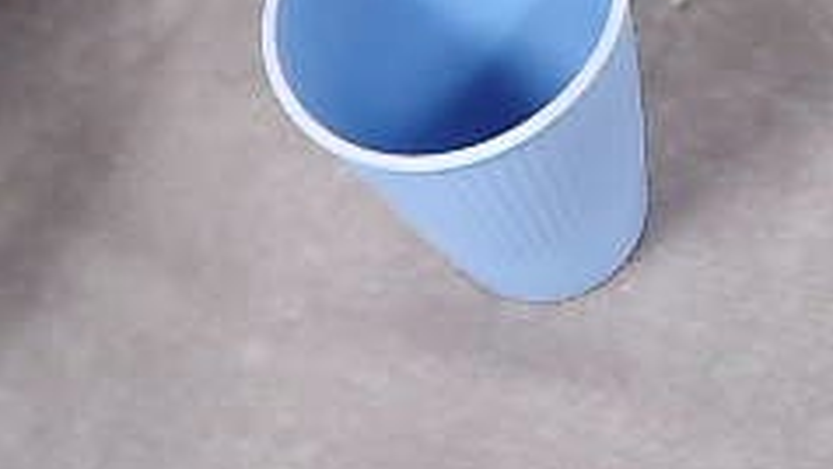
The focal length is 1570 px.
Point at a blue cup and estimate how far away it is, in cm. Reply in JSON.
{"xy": [449, 8], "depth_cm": 39.9}
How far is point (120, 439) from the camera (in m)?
0.438
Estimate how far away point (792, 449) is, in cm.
38.3
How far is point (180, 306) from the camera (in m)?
0.451
